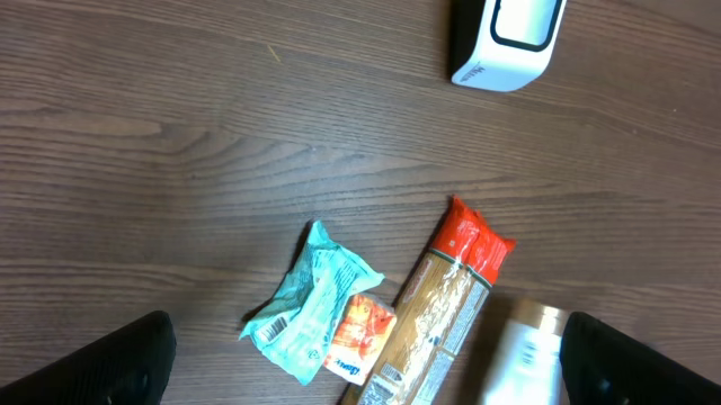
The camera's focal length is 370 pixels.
does the white bottle at (522, 383) fall within 0.1 m of gripper tips No
For the next grasp on the pale teal bag at (291, 327), shift left or shift right? Left
Along the approach direction, how far is the pale teal bag at (291, 327) past the fingertips, in meters? 0.172 m
